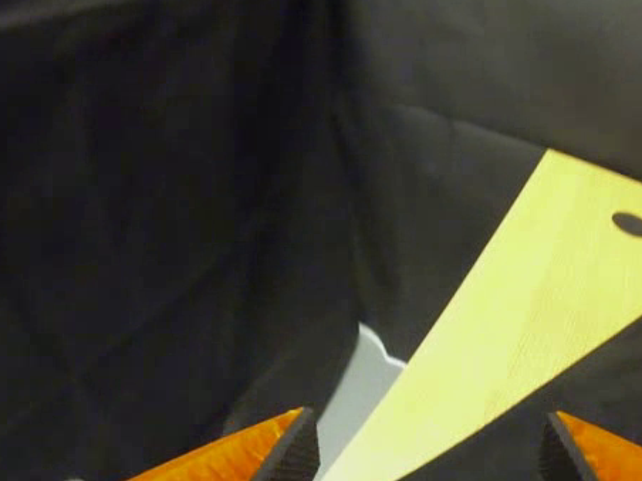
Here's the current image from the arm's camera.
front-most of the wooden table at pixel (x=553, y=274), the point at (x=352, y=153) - The wooden table at pixel (x=553, y=274).
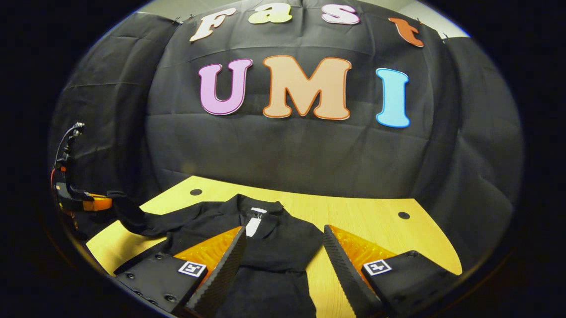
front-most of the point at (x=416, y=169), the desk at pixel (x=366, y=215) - The desk at pixel (x=366, y=215).
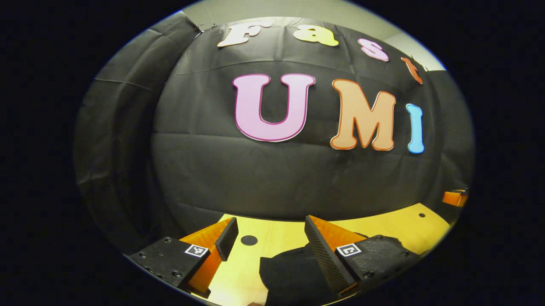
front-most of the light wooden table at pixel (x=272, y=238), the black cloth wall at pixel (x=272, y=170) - The light wooden table.
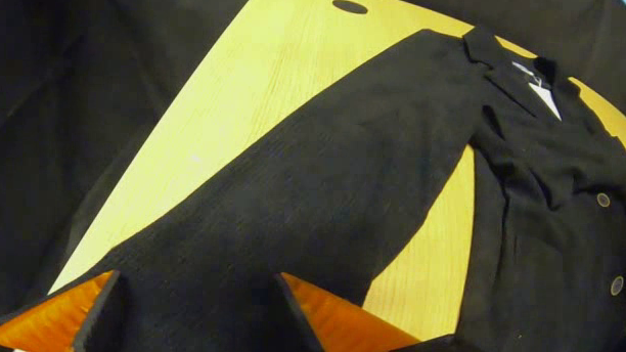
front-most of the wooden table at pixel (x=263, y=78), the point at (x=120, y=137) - The wooden table at pixel (x=263, y=78).
